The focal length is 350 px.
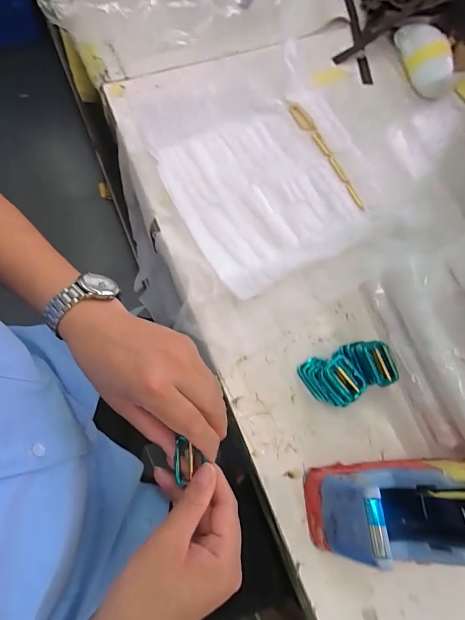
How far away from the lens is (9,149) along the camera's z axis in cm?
160.0

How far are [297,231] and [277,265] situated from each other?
0.199ft

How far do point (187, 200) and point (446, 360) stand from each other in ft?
1.066

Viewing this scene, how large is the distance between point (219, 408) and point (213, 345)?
0.351 feet

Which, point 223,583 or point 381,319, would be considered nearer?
point 223,583

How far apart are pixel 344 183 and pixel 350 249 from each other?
117mm

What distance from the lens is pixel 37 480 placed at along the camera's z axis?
240 millimetres

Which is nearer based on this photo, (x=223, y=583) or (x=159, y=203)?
(x=223, y=583)

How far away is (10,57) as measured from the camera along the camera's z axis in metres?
1.464

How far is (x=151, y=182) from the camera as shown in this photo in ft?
1.474

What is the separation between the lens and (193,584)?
8.97 inches

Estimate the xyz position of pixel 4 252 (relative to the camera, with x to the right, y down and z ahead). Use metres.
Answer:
(-0.212, -0.051, 0.302)

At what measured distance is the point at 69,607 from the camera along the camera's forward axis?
1.019 feet

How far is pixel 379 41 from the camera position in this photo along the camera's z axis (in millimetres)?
590

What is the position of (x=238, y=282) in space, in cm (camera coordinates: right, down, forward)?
(0.3, -2.7, 39.6)

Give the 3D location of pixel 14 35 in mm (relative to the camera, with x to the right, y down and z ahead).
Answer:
(-907, -1118, 1423)

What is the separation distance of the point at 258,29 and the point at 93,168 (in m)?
1.261

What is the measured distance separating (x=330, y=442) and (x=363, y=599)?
0.140 m

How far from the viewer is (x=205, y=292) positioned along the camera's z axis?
392 mm

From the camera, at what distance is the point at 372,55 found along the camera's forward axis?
59.0 centimetres

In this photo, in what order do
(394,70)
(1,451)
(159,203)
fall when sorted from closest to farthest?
(1,451) → (159,203) → (394,70)

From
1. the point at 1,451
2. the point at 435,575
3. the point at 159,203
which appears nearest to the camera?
the point at 1,451

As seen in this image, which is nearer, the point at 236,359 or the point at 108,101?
the point at 236,359
